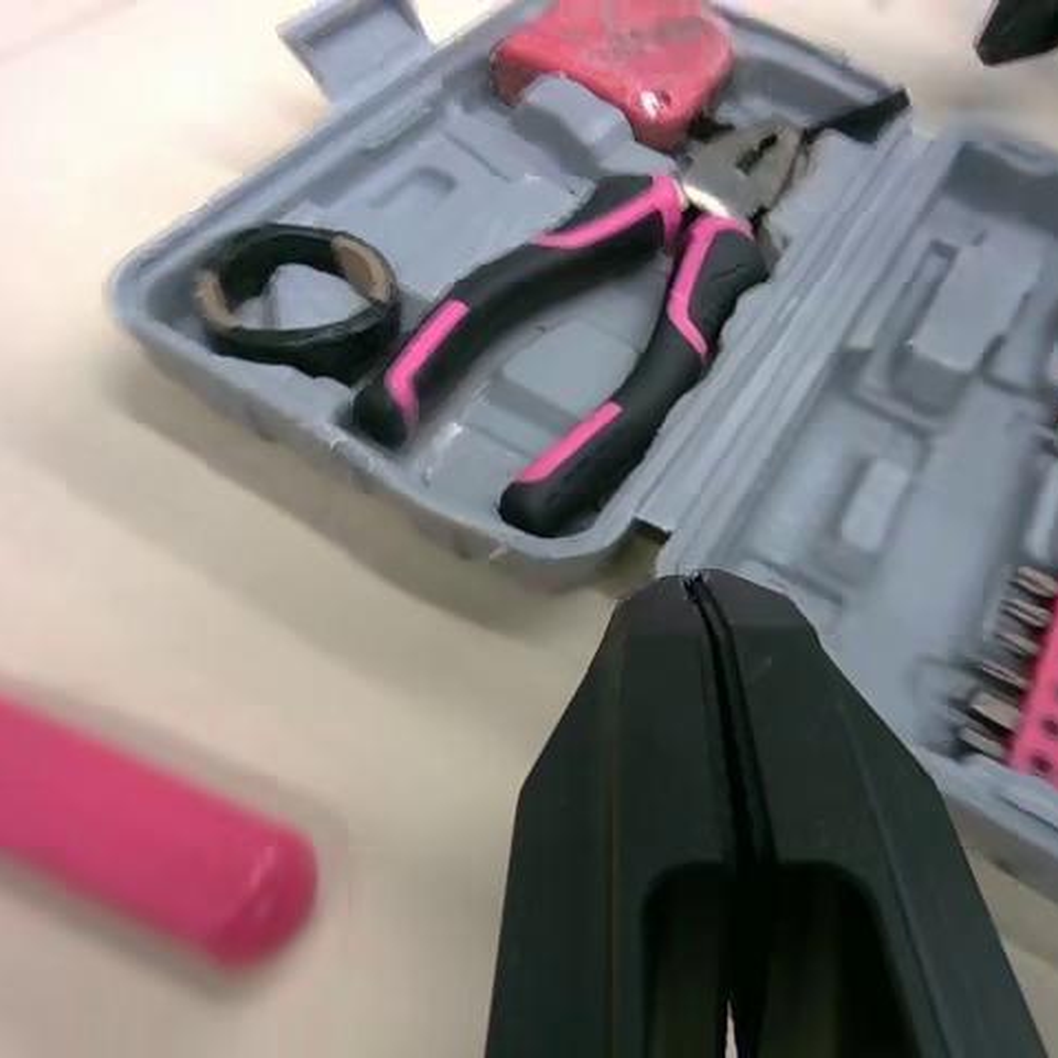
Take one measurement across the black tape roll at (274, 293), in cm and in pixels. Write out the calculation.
Physical span: about 4.3 cm
Edge pixels: (196, 278), (397, 318)
Span in the image = sqrt((397 - 196)^2 + (318 - 278)^2) = 205 px
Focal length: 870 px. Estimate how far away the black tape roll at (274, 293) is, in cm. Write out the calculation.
Depth = focal length * physical span / span in the image = 870 * 4.3 / 205 = 18.2 cm
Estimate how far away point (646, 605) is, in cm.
8.7
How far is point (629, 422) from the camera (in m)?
0.18
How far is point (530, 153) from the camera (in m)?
0.23
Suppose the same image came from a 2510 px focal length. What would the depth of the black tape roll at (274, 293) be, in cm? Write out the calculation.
Depth = focal length * physical span / span in the image = 2510 * 4.3 / 205 = 52.6 cm
